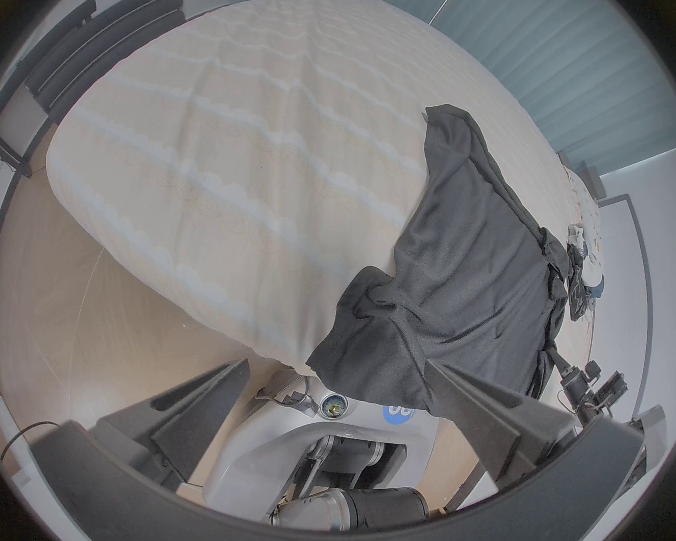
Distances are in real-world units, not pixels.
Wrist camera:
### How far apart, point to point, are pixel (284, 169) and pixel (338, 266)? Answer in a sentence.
The estimated distance from pixel (338, 266) to pixel (284, 169) is 98mm.

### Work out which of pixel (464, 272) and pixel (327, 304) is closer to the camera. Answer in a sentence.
Of pixel (464, 272) and pixel (327, 304), the one in front from the camera's view is pixel (327, 304).

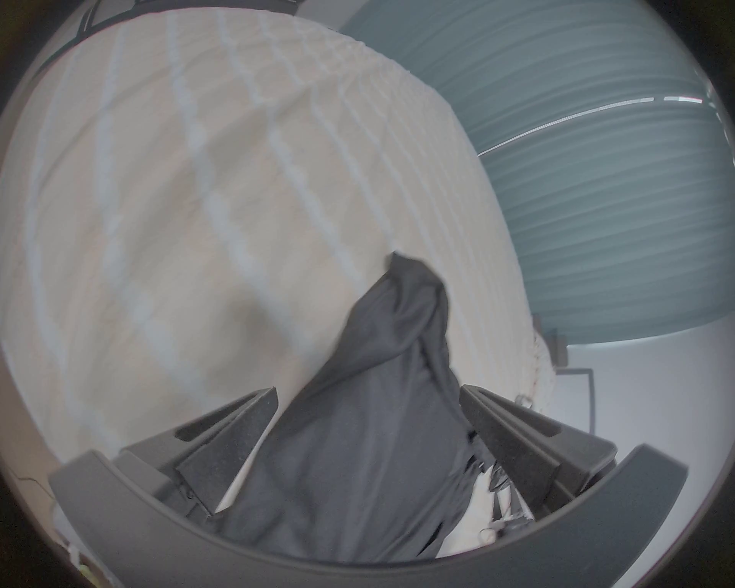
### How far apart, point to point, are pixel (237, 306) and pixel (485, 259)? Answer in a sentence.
The estimated distance from pixel (485, 259) to pixel (237, 306) is 546mm.

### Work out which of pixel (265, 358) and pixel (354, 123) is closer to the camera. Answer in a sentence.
Of pixel (265, 358) and pixel (354, 123), the one in front from the camera's view is pixel (265, 358).

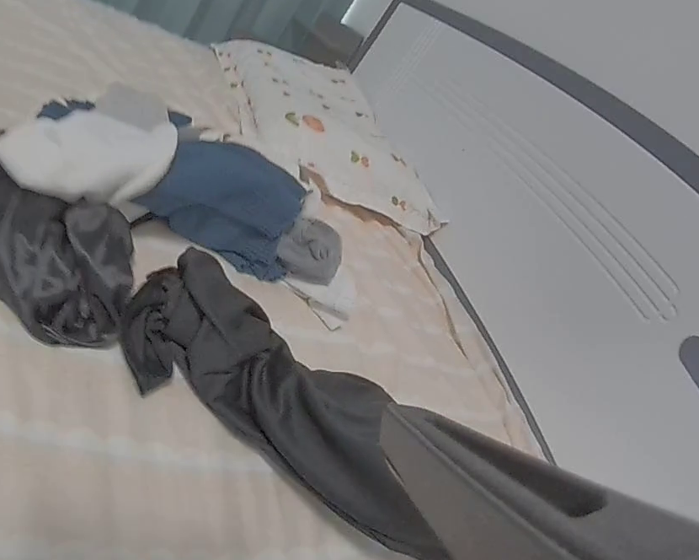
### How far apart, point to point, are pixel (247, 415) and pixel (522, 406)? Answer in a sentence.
The estimated distance from pixel (522, 406) to pixel (247, 415) is 510mm.

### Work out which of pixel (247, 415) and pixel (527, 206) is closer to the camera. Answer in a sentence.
Of pixel (247, 415) and pixel (527, 206), the one in front from the camera's view is pixel (247, 415).

